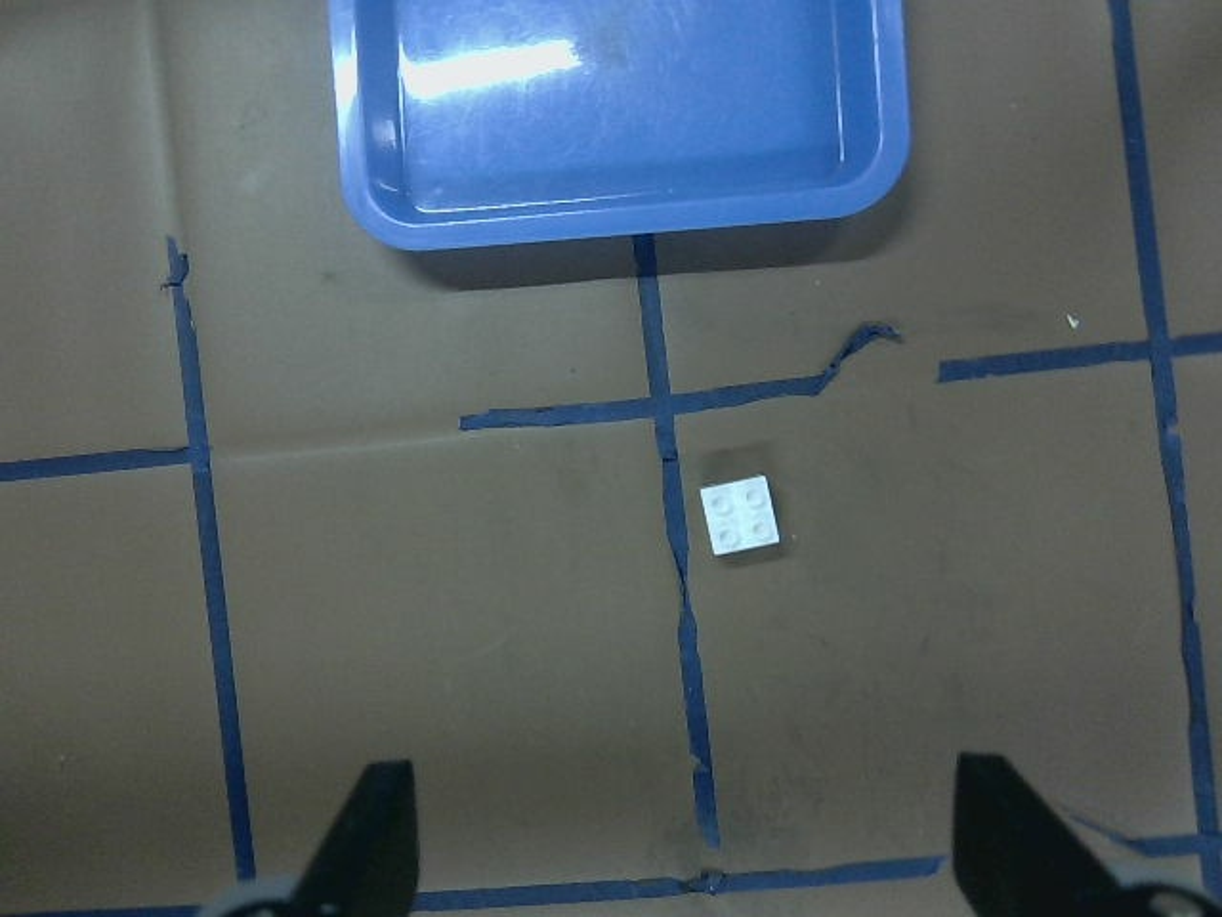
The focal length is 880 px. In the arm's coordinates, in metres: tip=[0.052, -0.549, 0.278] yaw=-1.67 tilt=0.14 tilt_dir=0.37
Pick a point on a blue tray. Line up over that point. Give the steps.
Blue tray: pixel (503, 119)
Where the gripper would land: (678, 594)
Error right in the picture ≈ -0.084 m
Error up in the picture ≈ 0.238 m
Picture right, in the arm's axes = (cos(yaw), sin(yaw)) = (cos(-1.67), sin(-1.67)) = (-0.099, -0.995)
Picture up, in the arm's axes = (-sin(yaw), cos(yaw)) = (0.995, -0.099)
Move = error right × picture right + error up × picture up = -0.084 × (-0.099, -0.995) + 0.238 × (0.995, -0.099) = (0.245, 0.060) m
Goal = tip + move = (0.052, -0.549) + (0.245, 0.060) = (0.297, -0.489) m
Length of the move = √(0.245² + 0.060²) = 0.252 m
Lined up to begin with (within 0.02 m)? 0.252 ≥ 0.02, so no
